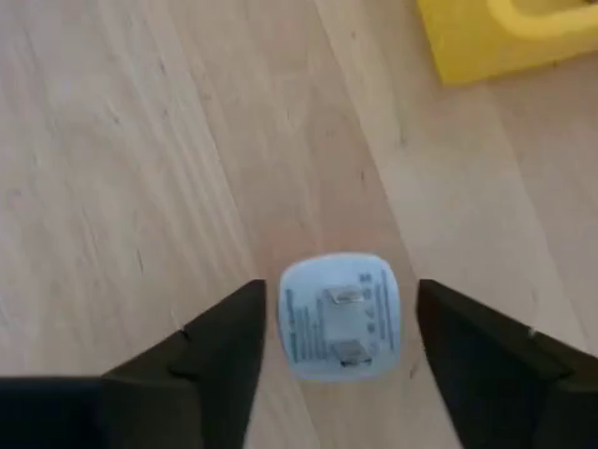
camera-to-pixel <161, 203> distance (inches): 5
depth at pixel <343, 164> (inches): 5
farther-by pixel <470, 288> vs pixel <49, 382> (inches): 4
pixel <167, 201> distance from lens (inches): 5
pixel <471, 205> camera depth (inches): 5
